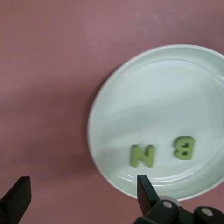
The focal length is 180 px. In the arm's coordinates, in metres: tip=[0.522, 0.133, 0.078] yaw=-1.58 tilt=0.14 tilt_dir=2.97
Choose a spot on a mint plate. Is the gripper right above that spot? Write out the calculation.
Mint plate: pixel (169, 60)
Spot straight below the gripper: (88, 141)
Error right in the image ≈ 0.097 m
Error up in the image ≈ 0.104 m
Image right, in the arm's axes = (cos(yaw), sin(yaw)) = (cos(-1.58), sin(-1.58)) = (-0.009, -1.000)
Image up, in the arm's axes = (-sin(yaw), cos(yaw)) = (1.000, -0.009)
Move = error right × image right + error up × image up = 0.097 × (-0.009, -1.000) + 0.104 × (1.000, -0.009) = (0.103, -0.098) m
Target = tip + move = (0.522, 0.133) + (0.103, -0.098) = (0.625, 0.035) m
Length of the move = √(0.103² + (-0.098)²) = 0.142 m
Lined up (within 0.02 m)? 0.142 ≥ 0.02, so no
